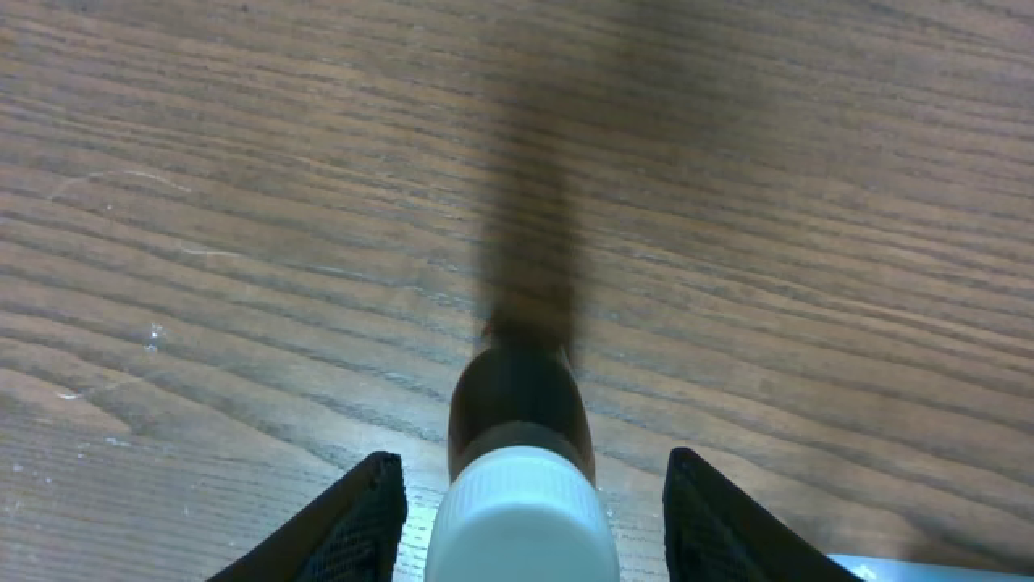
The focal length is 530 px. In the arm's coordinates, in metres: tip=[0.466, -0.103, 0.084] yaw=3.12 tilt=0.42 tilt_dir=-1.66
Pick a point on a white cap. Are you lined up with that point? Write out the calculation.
White cap: pixel (522, 531)
Spot straight below the gripper: (516, 478)
Offset right in the image: about 0.000 m
Offset up in the image: about 0.001 m
Image right, in the arm's axes = (cos(yaw), sin(yaw)) = (cos(3.12), sin(3.12)) = (-1.000, 0.022)
Image up, in the arm's axes = (-sin(yaw), cos(yaw)) = (-0.022, -1.000)
Move = offset right * image right + offset up * image up = 0.000 * (-1.000, 0.022) + 0.001 * (-0.022, -1.000) = (0.000, -0.001) m
Goal = tip + move = (0.466, -0.103) + (0.000, -0.001) = (0.466, -0.104) m
Length of the move = sqrt(0.000^2 + (-0.001)^2) = 0.001 m
Lined up (within 0.02 m)? 0.001 < 0.02, so yes
